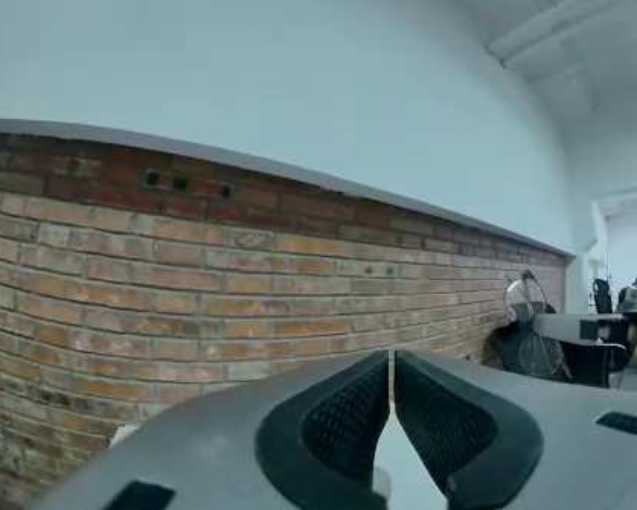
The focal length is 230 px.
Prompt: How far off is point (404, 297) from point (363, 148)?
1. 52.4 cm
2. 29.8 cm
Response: 1. 52.4 cm

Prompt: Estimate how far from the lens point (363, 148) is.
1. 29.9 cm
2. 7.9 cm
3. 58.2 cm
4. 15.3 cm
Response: 3. 58.2 cm

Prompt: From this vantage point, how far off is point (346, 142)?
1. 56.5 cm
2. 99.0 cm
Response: 1. 56.5 cm

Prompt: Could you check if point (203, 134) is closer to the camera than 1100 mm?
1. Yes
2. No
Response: 1. Yes

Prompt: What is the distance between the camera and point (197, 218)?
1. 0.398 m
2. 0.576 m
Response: 2. 0.576 m

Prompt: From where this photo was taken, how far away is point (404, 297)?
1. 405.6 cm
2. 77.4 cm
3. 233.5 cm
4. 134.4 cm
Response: 2. 77.4 cm

